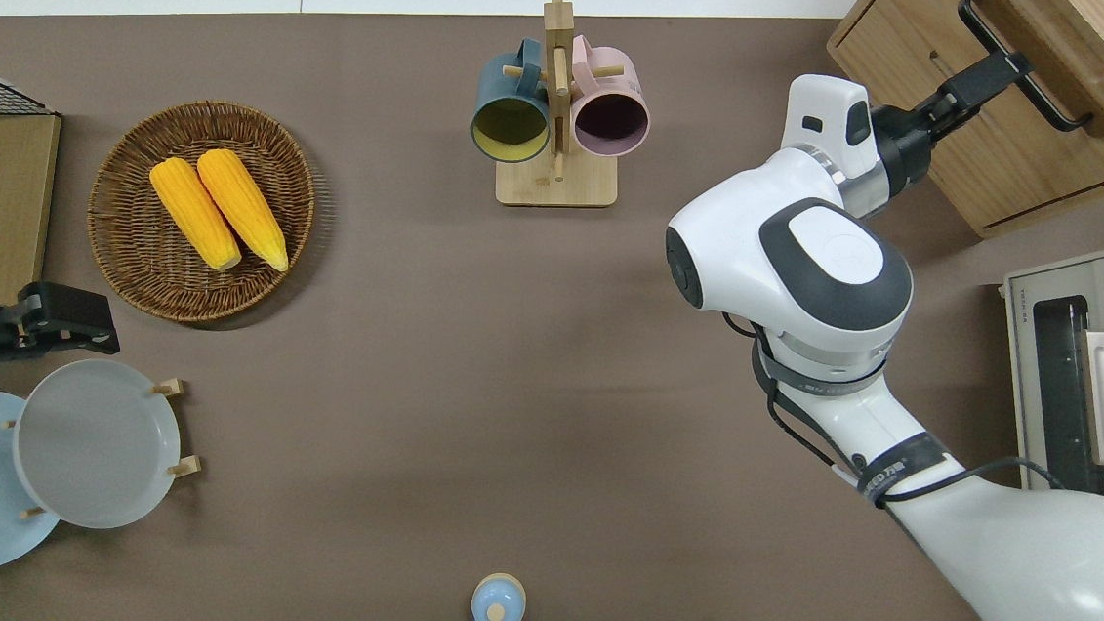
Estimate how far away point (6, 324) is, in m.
0.429
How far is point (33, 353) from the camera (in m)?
0.453
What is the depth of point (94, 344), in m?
0.494
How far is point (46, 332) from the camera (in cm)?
46.1
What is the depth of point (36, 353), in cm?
45.4
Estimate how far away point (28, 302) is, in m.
0.428
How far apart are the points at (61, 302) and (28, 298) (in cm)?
1.7
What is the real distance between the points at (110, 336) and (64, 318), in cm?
7.2
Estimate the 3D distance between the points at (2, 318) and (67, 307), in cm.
3.4
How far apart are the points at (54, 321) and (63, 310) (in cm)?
1.0
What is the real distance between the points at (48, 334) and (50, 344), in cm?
0.7
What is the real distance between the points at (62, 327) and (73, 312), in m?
0.011
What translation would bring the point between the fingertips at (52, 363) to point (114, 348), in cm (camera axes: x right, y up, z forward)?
4.8, 1.2, -0.1
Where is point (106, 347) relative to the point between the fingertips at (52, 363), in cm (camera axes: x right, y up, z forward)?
4.8, 1.4, -0.9
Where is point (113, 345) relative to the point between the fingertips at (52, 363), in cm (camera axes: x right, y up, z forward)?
5.0, 1.5, -0.4
